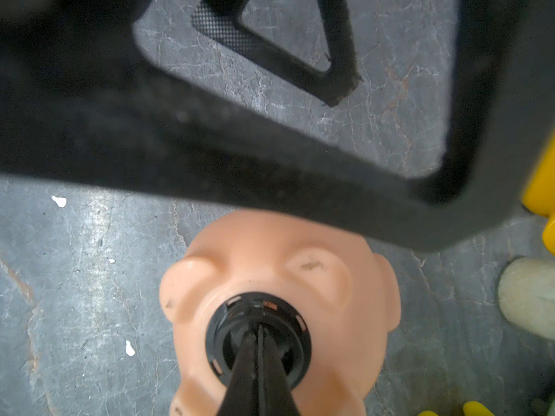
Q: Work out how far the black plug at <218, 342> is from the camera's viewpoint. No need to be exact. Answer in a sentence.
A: The distance from the camera to the black plug at <218, 342> is 9cm.
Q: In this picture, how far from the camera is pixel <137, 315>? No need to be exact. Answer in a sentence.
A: Measured from the camera, pixel <137, 315> is 17cm away.
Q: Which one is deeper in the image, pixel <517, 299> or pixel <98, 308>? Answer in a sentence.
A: Between pixel <98, 308> and pixel <517, 299>, the more distant from the lens is pixel <517, 299>.
